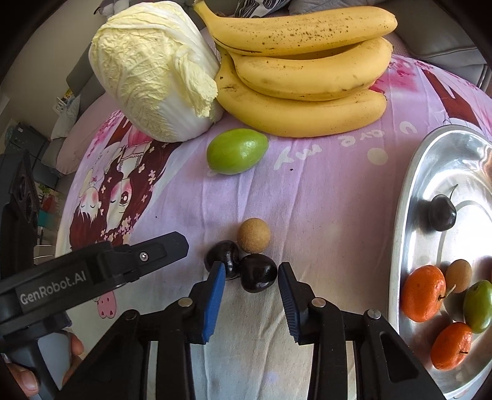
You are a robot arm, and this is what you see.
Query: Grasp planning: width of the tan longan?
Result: 2.4 cm
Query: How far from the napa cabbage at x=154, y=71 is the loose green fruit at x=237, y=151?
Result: 9.6 cm
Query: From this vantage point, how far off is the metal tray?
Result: 8.0 cm
